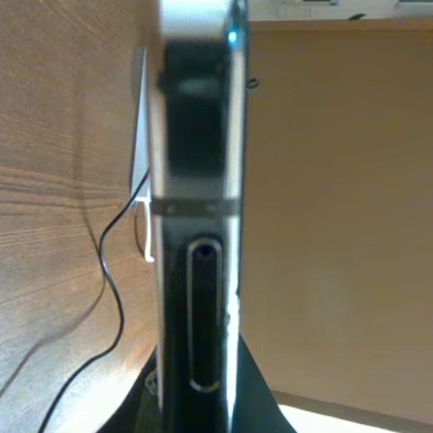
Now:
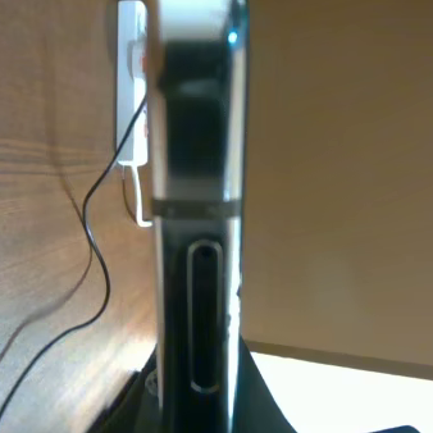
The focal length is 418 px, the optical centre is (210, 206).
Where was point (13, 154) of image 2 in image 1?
[38, 186]
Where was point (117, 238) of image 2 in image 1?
[126, 271]
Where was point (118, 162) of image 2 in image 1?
[135, 199]
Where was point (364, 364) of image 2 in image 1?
[364, 418]
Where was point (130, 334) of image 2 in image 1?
[129, 370]
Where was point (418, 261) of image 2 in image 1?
[423, 315]
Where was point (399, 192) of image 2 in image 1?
[405, 244]
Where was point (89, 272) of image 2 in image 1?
[99, 303]
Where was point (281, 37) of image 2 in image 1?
[296, 86]
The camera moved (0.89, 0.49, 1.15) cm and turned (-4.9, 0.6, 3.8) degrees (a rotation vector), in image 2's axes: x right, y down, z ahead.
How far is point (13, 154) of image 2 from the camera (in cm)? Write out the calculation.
In image 1: (38, 186)
Lens distortion: small
With the camera's turn undone = (38, 186) rotated by (4.9, -0.6, -3.8) degrees = (30, 162)
Parallax in x = 30 - 13 = 17 px
Pixels from centre = 30 - 210 = -180 px
Depth = (focal length * move right - pixels from centre * move ahead) / parallax = (418 * 0.89 - (-180) * 1.15) / 17 = (372.02 - (-207)) / 17 = 579.02 / 17 = 34.1 cm
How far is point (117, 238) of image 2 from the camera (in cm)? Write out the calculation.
In image 1: (126, 271)
Lens distortion: small
With the camera's turn undone = (126, 271) rotated by (4.9, -0.6, -3.8) degrees = (126, 240)
Parallax in x = 126 - 117 = 9 px, too small to triangulate
Depth by eye ~ 54.7 cm
